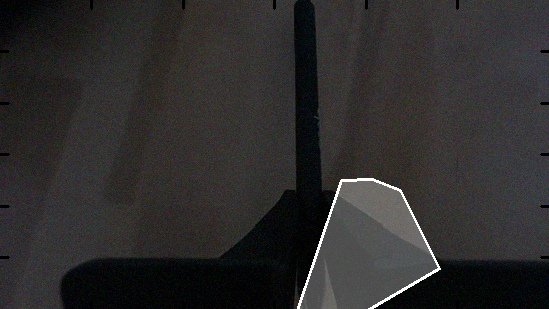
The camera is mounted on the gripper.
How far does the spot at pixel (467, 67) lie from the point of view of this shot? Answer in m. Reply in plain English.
Roughly 0.131 metres from the viewpoint.
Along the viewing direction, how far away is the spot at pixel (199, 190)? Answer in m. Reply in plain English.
That's 0.128 metres.
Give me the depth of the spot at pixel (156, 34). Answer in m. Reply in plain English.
Maybe 0.147 metres.
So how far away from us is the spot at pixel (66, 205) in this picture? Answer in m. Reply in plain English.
0.131 metres.
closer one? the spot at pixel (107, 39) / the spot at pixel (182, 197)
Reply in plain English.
Looks like the spot at pixel (182, 197).
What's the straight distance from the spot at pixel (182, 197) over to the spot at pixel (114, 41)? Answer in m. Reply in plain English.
My estimate is 0.094 metres.
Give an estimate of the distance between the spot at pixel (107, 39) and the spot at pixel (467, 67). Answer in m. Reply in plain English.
Somewhere around 0.184 metres.
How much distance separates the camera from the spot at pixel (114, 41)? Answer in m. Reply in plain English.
Depth: 0.148 metres.
